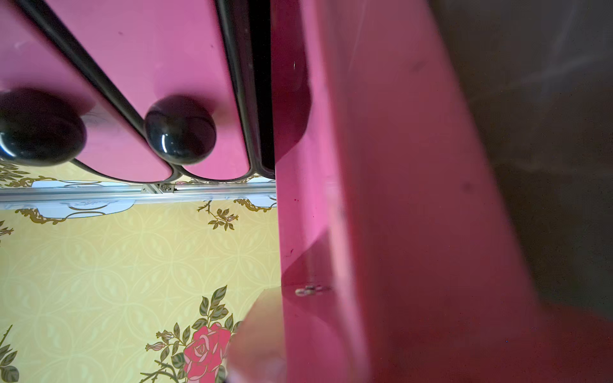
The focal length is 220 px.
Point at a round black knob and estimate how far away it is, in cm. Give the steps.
Location: (179, 125)
Edge pixels: (157, 153), (203, 107)
Apparent span = sqrt((203 - 157)^2 + (153 - 107)^2) = 65 px
Real span ≈ 2.9 cm
Depth = focal length * real span / apparent span = 220 * 2.9 / 65 = 9.8 cm
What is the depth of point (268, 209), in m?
0.77
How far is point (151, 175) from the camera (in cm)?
16.6
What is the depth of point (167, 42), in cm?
7.7
